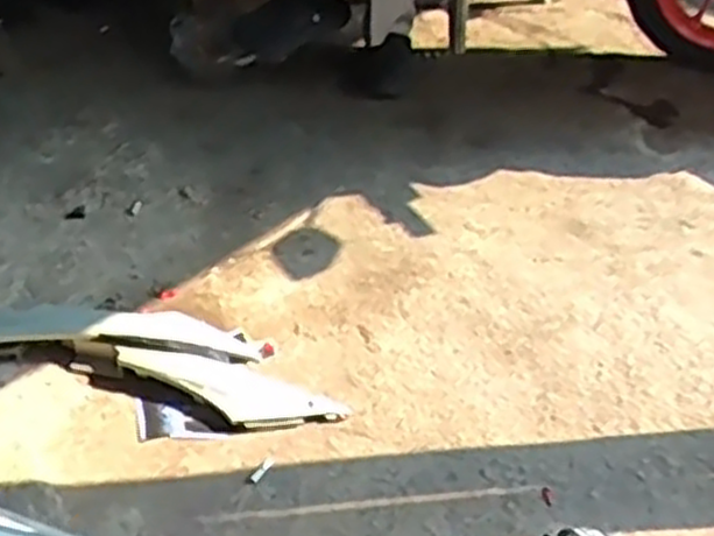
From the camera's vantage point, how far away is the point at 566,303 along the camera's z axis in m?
1.454

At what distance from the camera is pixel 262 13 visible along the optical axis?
1.954 meters

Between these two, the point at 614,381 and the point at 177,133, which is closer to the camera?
the point at 614,381

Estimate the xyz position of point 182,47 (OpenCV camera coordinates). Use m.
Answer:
(-0.392, -0.495, 2.050)

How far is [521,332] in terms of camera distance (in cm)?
140.8

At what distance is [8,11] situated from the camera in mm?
2240

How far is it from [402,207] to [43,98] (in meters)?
0.854

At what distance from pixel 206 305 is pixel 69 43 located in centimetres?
103.3

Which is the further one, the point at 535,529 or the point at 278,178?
the point at 278,178

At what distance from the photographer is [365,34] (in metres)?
1.967

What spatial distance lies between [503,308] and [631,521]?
40.5cm

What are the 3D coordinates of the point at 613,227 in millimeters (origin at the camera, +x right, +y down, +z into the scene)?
(466, -73, 1666)

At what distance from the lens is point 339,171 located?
5.552 ft

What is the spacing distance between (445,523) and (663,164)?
101.5cm

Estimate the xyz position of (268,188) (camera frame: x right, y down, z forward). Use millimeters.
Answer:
(-163, -147, 1680)

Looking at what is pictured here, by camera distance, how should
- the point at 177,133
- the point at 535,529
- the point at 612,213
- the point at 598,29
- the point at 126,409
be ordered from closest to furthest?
the point at 535,529 < the point at 126,409 < the point at 612,213 < the point at 177,133 < the point at 598,29

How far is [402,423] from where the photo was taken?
4.117 feet

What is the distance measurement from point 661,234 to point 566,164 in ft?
1.185

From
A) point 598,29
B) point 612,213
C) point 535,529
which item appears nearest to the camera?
point 535,529

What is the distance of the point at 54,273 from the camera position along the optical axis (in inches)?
59.26

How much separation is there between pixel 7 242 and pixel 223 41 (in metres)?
0.713

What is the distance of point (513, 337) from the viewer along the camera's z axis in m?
1.399

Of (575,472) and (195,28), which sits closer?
(575,472)
